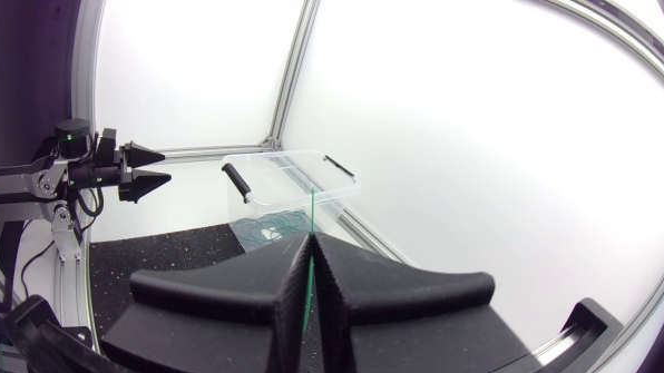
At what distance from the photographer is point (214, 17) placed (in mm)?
594

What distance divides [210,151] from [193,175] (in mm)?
139

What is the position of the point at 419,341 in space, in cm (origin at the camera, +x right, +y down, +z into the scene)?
(1.5, 2.7, 3.6)

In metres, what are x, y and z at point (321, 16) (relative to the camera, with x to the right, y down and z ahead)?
(-0.028, -0.602, 0.750)

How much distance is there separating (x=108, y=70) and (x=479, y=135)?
0.995 metres

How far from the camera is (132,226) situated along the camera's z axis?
454 millimetres

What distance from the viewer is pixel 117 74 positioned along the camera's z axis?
48.9cm

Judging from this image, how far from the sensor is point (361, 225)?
72.8 cm

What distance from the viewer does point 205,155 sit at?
32.16 inches

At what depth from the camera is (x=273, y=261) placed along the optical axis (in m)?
0.065

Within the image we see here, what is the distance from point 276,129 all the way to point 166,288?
0.979m

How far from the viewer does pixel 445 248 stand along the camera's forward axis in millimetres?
568

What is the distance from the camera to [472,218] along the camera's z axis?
510mm

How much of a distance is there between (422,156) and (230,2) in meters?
0.736

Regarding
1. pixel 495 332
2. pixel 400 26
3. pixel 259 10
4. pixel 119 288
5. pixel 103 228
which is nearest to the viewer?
pixel 495 332

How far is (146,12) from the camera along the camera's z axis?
0.445 m

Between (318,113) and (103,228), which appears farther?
(318,113)

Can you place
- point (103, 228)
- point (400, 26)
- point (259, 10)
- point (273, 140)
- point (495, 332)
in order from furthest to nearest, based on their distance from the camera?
point (273, 140), point (259, 10), point (400, 26), point (103, 228), point (495, 332)

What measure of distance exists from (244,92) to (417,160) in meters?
0.628

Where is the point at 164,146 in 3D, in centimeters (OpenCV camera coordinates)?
(-57.5, -13.1, 72.7)

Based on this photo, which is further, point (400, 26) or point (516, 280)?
point (400, 26)

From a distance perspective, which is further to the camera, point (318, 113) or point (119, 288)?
point (318, 113)

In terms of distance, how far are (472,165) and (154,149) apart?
94.2 centimetres
